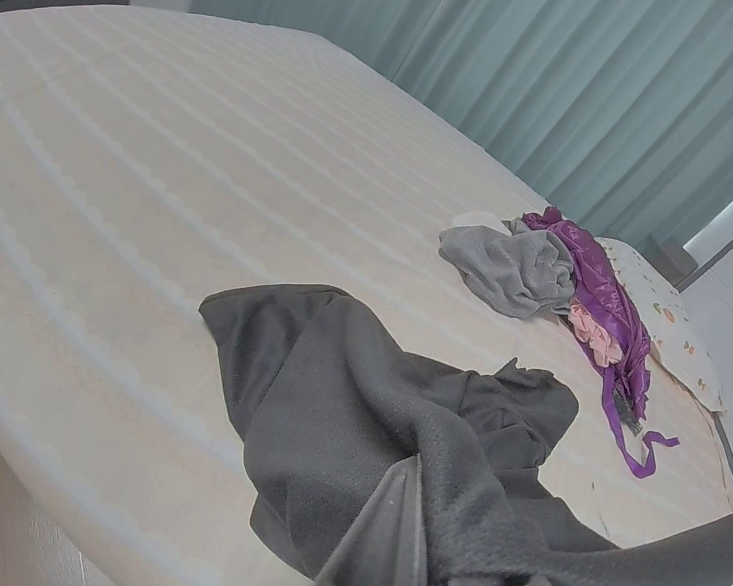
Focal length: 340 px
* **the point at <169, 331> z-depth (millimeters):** 248
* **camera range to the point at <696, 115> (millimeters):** 940
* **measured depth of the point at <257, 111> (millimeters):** 534
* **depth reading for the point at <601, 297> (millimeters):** 506
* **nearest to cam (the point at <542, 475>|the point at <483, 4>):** point at <542, 475>
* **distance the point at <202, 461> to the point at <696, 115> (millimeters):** 1938
